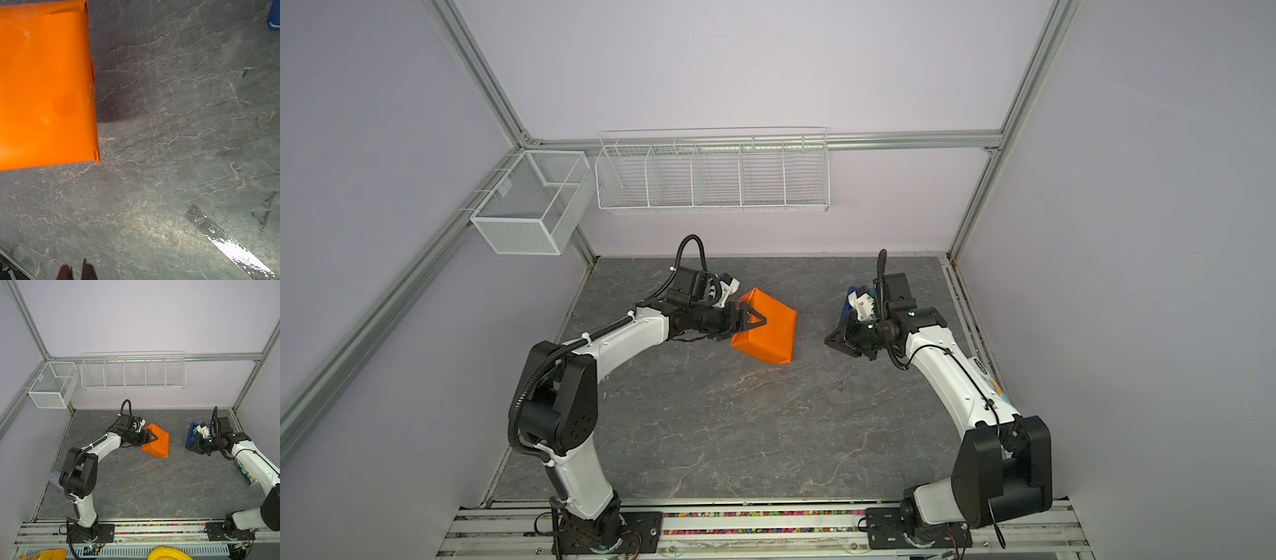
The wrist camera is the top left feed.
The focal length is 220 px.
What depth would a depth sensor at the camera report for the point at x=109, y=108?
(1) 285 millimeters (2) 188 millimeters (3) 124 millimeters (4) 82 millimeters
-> 1
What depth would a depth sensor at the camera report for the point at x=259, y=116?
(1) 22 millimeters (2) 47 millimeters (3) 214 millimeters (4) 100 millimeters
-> 3
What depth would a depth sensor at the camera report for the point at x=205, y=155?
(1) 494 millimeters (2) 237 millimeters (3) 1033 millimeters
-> 2
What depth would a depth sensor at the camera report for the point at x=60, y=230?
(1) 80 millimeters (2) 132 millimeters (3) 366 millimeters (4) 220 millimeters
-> 3
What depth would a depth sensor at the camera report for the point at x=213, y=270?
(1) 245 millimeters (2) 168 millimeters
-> 1
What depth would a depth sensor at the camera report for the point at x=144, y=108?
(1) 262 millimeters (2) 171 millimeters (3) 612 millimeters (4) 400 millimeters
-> 1
